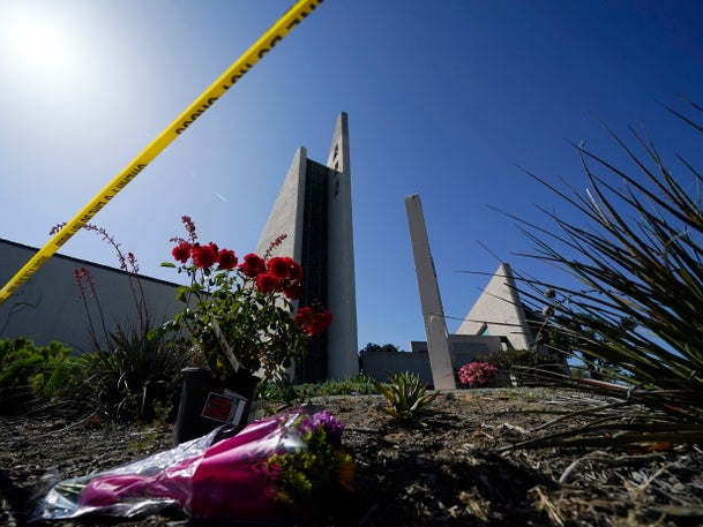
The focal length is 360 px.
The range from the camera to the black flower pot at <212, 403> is 955 mm.
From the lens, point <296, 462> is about 720 mm away.
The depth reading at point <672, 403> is 715 mm.
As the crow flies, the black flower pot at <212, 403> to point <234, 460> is 246 mm.
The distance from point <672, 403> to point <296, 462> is 754 mm.
